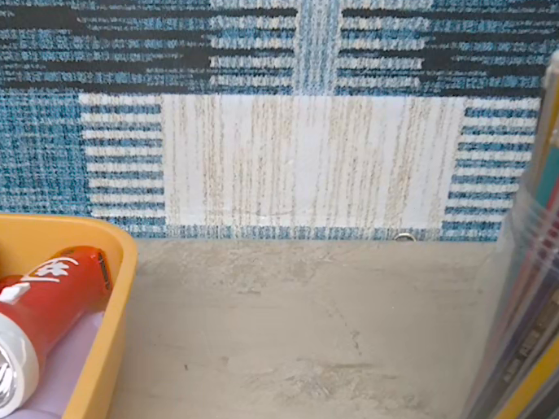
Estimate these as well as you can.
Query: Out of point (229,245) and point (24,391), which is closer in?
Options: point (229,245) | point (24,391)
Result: point (24,391)
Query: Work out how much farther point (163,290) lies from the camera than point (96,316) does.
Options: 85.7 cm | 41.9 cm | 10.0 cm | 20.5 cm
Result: 10.0 cm
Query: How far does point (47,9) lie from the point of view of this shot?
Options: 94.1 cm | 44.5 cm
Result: 44.5 cm
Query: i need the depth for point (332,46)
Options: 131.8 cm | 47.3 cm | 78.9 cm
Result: 47.3 cm
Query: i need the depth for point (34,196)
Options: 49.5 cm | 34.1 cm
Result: 49.5 cm
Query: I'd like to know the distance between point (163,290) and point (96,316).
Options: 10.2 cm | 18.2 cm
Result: 10.2 cm
